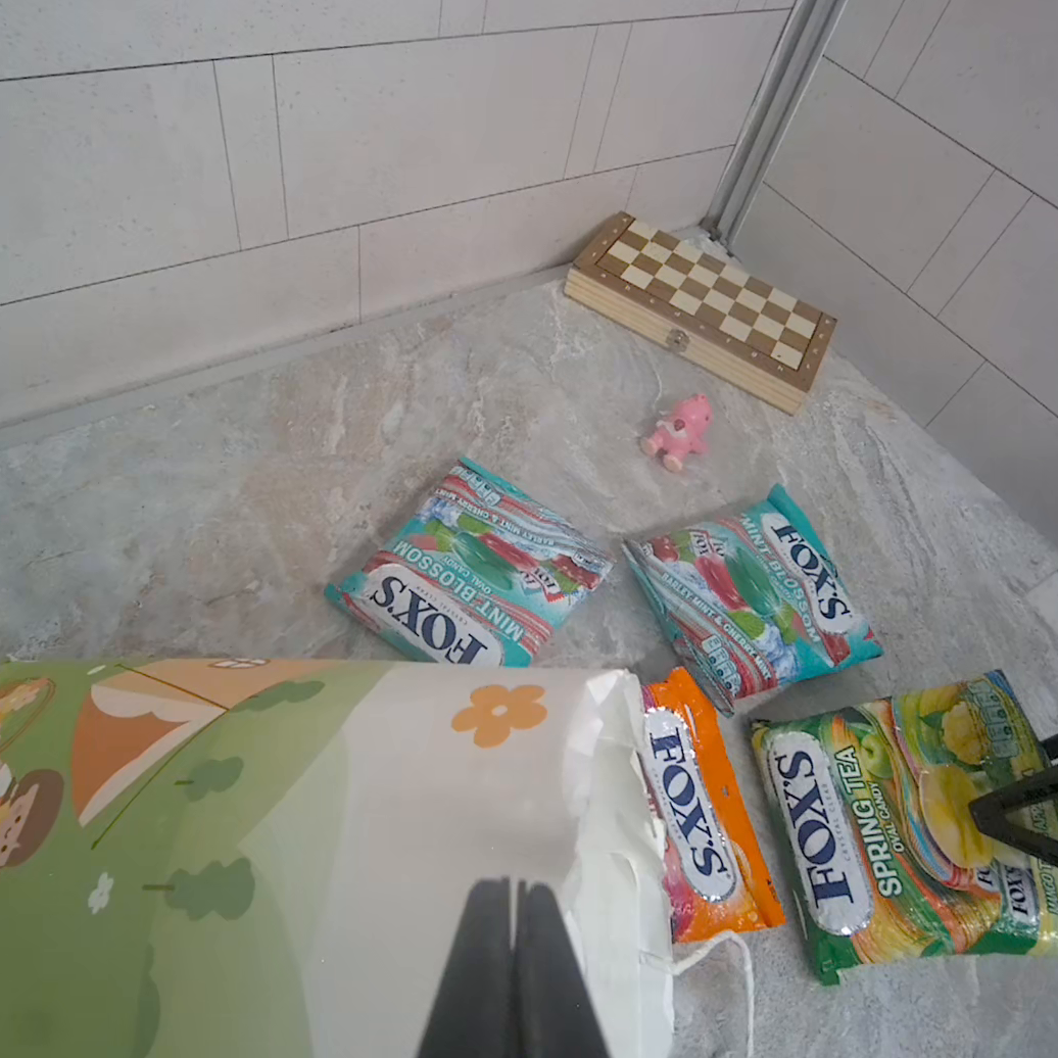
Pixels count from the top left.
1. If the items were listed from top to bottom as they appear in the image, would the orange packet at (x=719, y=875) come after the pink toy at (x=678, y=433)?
Yes.
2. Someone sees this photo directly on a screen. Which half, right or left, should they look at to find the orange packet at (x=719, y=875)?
Right.
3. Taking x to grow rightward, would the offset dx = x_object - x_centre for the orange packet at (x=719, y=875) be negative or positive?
Positive.
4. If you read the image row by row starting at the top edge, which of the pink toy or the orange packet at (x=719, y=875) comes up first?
The pink toy.
